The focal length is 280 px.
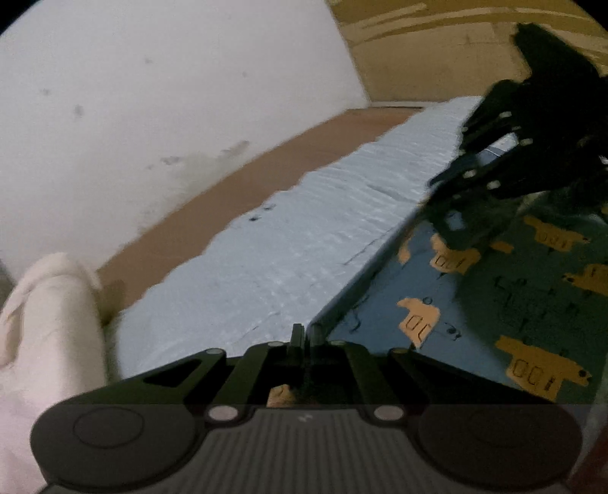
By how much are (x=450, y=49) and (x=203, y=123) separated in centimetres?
115.1

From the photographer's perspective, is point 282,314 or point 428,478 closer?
point 428,478

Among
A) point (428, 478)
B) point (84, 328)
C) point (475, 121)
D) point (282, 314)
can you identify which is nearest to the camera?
point (428, 478)

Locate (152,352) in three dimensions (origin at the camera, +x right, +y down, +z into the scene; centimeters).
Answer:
(-25.3, 14.6, 39.3)

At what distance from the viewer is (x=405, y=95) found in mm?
1172

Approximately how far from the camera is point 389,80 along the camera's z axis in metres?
1.18

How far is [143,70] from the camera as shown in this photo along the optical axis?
35.98 inches

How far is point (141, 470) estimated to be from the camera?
36 millimetres

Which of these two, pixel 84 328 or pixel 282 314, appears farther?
pixel 84 328

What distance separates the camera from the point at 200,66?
102.7 centimetres

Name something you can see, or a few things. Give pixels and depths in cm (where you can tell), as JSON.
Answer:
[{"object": "pants", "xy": [467, 303]}, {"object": "light blue sheet", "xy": [304, 235], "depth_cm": 46.5}]

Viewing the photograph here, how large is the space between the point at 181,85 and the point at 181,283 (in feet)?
3.54

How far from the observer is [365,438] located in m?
0.05

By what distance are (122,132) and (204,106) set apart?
1.383 feet

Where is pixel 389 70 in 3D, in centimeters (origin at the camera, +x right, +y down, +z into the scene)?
(40.9, -97.2, 112.8)

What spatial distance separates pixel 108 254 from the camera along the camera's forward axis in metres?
1.22

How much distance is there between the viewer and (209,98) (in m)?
1.12

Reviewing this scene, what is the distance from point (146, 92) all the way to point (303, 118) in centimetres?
83.2
